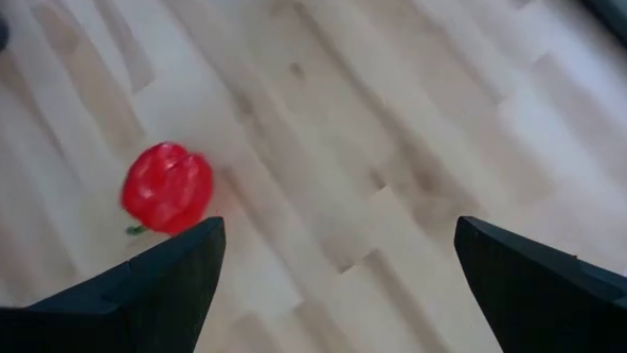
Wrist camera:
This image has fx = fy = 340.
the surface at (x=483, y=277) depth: 3.6 inches
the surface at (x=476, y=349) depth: 12.3 inches
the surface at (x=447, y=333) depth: 12.5 inches
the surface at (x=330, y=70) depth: 14.5 inches
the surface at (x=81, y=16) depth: 16.0 inches
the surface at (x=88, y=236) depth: 14.2 inches
